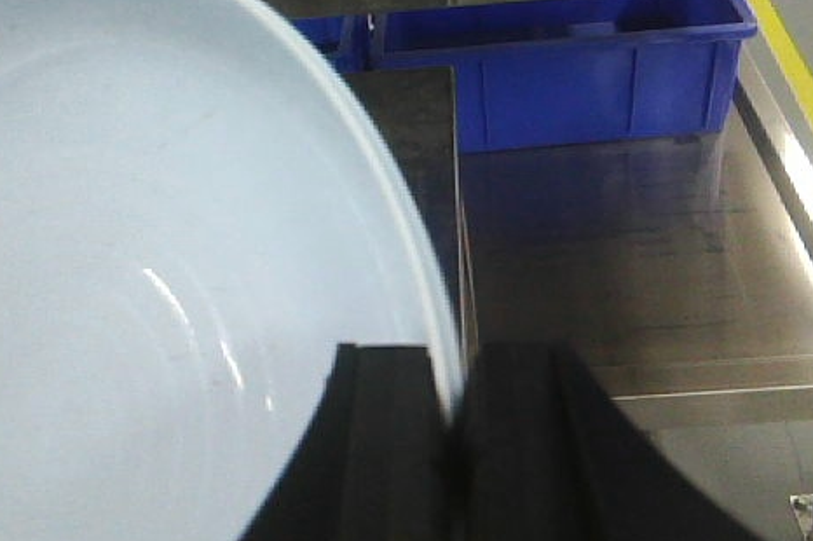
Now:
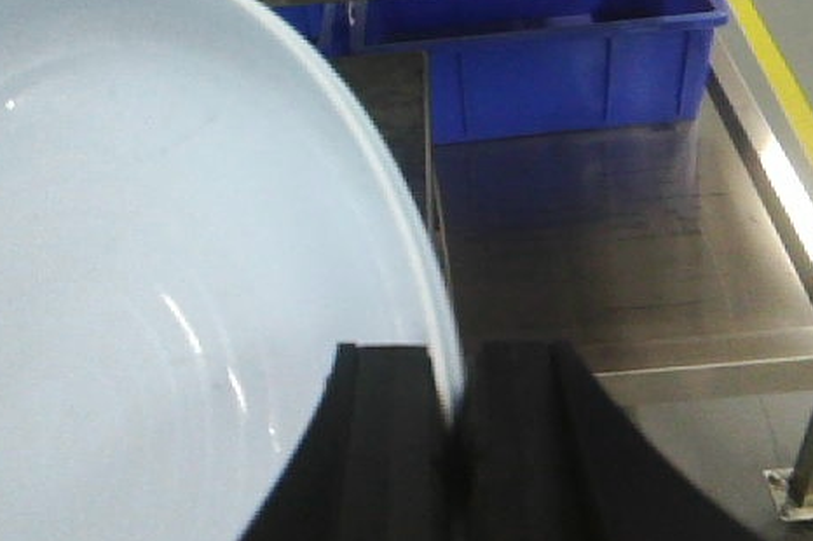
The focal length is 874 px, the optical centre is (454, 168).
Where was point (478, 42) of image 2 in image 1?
[501, 52]
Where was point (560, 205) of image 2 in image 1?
[583, 219]
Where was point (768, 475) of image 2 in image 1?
[794, 500]
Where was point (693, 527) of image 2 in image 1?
on the gripper
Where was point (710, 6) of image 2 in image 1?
[738, 17]
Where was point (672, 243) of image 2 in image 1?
[698, 261]
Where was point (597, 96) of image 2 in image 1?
[622, 108]
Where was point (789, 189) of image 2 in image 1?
out of view
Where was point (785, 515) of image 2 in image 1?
out of view
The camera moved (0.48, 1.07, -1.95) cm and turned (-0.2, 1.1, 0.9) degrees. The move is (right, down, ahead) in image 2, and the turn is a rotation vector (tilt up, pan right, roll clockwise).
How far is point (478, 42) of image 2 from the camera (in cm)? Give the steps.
In image 1: (501, 52)
Lens distortion: small
With the camera's turn undone = (501, 52) rotated by (0.2, -1.1, -0.9) degrees = (482, 48)
Disparity in y = 48 - 42 = 6 px, too small to triangulate
Depth by eye: about 109.7 cm
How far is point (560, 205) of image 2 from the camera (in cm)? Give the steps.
In image 1: (583, 219)
Lens distortion: small
With the camera's turn undone = (583, 219) rotated by (0.2, -1.1, -0.9) degrees = (567, 214)
Disparity in y = 214 - 205 = 9 px, too small to triangulate
Depth by eye: about 109.7 cm
